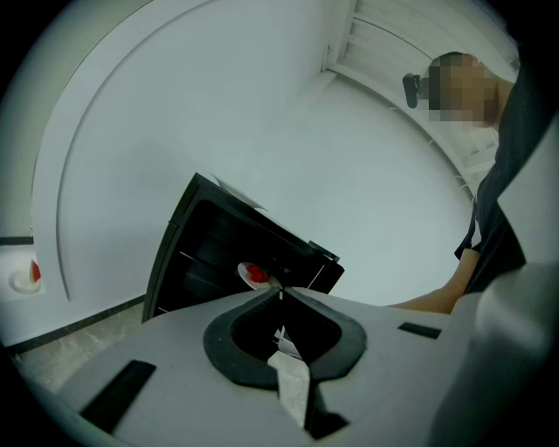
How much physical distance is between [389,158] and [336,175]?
590mm

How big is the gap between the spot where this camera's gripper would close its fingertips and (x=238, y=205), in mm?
194

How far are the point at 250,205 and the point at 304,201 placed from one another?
2.419 ft

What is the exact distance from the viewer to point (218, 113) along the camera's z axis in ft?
1.627

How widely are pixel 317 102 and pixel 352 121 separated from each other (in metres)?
0.375

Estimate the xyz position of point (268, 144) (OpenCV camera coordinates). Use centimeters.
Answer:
(-9.7, -63.8, 97.8)

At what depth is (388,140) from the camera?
0.916 metres

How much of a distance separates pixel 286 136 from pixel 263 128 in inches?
7.67

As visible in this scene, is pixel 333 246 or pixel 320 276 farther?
pixel 333 246

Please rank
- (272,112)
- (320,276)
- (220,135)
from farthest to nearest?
(272,112) → (220,135) → (320,276)

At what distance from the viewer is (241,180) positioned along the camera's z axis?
3.164ft

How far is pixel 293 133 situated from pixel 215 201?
3.416ft

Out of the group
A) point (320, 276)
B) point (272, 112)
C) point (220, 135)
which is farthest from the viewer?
point (272, 112)

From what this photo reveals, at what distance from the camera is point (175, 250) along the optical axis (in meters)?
0.232

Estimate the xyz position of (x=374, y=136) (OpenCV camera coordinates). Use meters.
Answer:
(0.853, -0.787, 0.925)

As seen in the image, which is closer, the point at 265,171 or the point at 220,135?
the point at 220,135

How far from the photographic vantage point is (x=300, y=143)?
0.965 m

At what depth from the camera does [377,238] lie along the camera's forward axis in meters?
0.911

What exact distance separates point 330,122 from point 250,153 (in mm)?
755

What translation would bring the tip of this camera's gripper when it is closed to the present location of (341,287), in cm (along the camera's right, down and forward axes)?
(47.4, 45.9, 81.1)

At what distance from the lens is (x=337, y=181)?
0.940m

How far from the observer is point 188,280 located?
0.480m

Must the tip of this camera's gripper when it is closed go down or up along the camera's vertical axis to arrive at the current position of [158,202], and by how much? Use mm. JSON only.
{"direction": "up", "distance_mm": 146}

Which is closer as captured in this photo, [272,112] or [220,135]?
[220,135]

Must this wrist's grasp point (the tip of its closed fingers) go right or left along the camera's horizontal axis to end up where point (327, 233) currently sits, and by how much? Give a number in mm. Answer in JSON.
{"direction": "right", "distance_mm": 342}

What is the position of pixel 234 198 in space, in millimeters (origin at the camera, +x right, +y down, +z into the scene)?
(-91, -48, 251)

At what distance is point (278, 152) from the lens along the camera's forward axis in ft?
3.196
